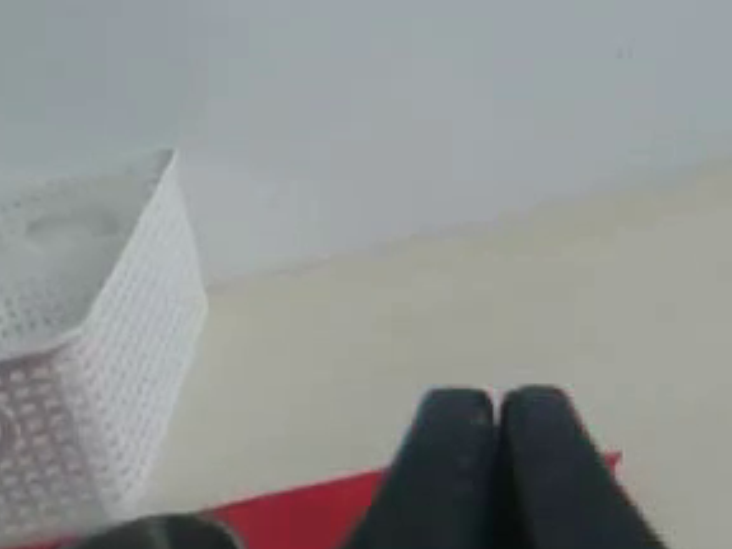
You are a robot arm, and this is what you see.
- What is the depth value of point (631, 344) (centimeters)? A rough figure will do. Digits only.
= 55
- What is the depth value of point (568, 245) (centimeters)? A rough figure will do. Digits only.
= 66
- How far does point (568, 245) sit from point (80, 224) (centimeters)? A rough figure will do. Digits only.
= 27
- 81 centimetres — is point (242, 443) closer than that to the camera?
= Yes
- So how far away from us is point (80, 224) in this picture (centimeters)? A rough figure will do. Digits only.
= 72
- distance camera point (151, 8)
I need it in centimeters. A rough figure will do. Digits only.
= 67
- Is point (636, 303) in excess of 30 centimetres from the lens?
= Yes
